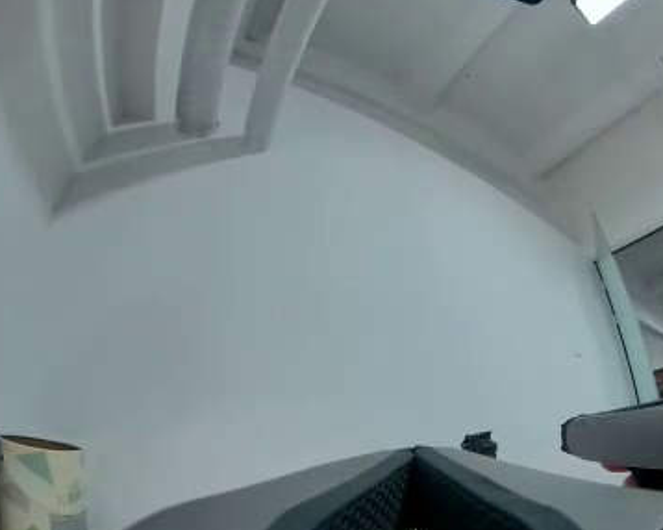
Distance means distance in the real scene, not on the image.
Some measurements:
Q: How far does the point at [523, 262] sit from the point at [339, 121]?
A: 3.8 ft.
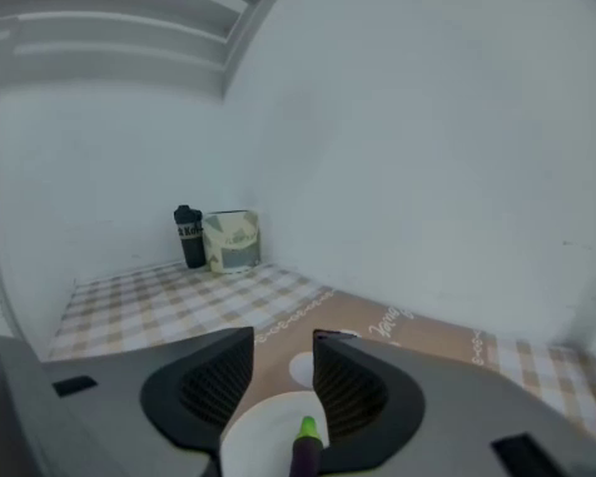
Q: How far does the point at [349, 118] sit from the point at [346, 208]?
A: 0.7 ft.
